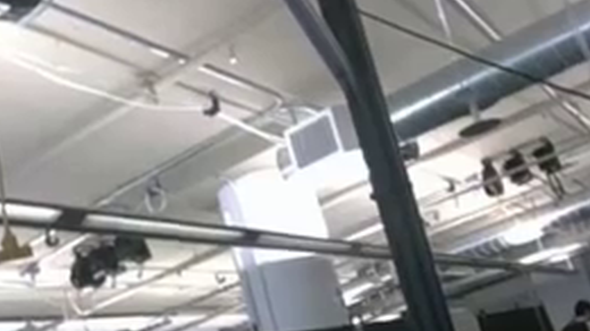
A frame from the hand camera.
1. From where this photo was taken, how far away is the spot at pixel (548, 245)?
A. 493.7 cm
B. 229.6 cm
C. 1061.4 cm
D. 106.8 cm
A
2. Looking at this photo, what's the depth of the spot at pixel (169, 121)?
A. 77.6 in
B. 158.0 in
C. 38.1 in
B
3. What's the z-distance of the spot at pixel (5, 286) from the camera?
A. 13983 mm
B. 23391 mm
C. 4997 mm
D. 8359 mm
C
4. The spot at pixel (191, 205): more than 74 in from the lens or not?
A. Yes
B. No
A
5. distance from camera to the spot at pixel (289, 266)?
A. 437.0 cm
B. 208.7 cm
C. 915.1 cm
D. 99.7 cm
A
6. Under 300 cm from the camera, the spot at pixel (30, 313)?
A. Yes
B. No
B
